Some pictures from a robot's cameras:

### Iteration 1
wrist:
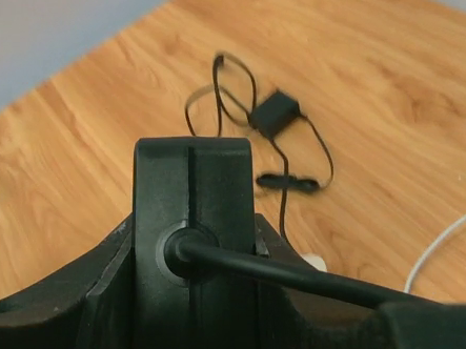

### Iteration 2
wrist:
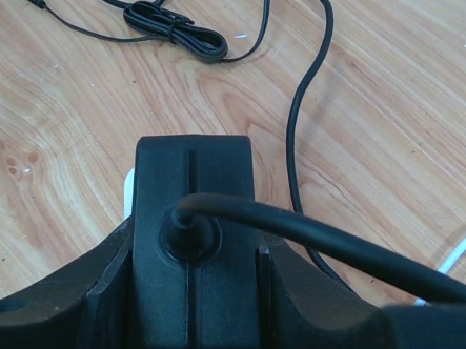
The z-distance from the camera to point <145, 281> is 102 mm.
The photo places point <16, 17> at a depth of 259 mm.
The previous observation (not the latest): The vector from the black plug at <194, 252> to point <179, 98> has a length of 493 mm.
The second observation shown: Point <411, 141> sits 232 mm from the camera.
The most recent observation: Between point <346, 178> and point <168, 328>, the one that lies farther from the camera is point <346, 178>.
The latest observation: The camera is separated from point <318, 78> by 247 mm.
